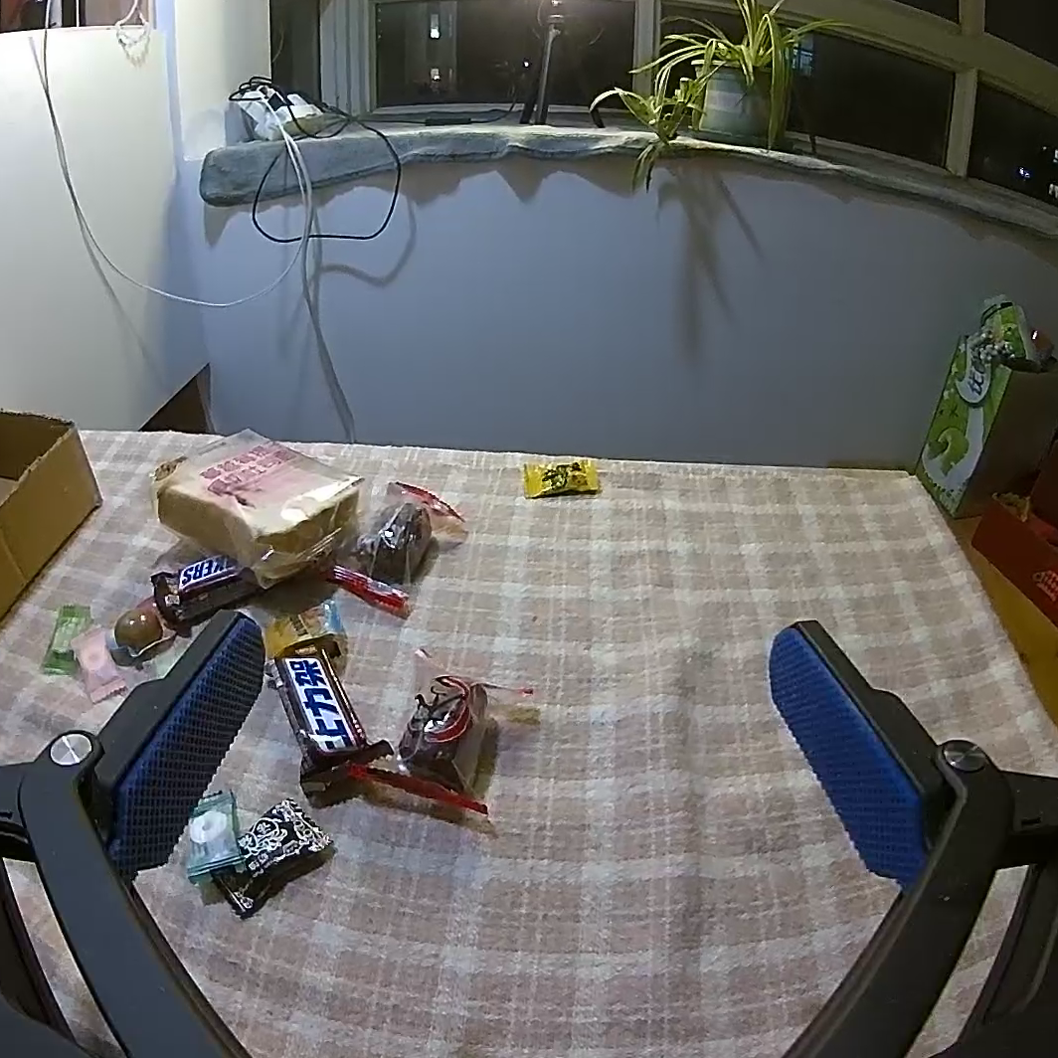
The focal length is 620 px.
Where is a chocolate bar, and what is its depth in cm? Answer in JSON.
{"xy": [212, 584], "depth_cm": 29.3}
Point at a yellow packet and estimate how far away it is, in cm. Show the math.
Pixel: (571, 476)
Edges: (524, 481), (597, 475)
Span in pixels = √((597 − 524)² + (481 − 475)²) = 73 px
Physical span ≈ 4.7 cm
Depth = focal length × physical span ÷ span in pixels = 620 × 4.7 ÷ 73 = 39.9 cm
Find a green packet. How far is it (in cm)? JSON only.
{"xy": [74, 619], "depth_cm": 27.6}
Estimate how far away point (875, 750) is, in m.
0.067
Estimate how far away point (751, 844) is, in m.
0.191
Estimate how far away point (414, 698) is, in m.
0.262
